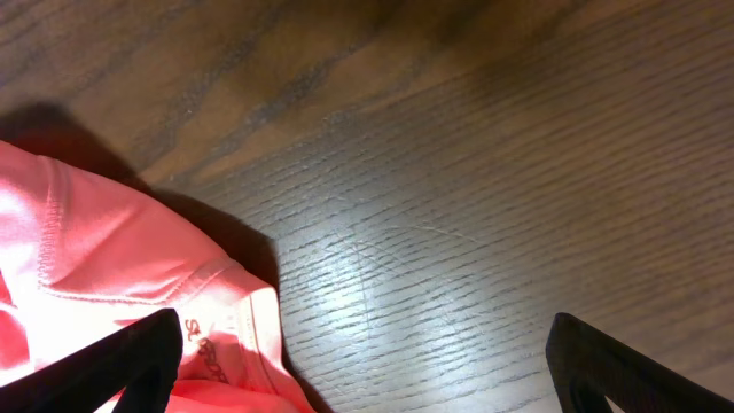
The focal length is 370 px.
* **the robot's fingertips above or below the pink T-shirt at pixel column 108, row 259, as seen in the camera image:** below
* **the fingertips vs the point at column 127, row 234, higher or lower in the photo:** lower
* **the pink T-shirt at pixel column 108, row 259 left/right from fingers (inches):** left by 3.8
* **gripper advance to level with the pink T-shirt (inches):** 1.8
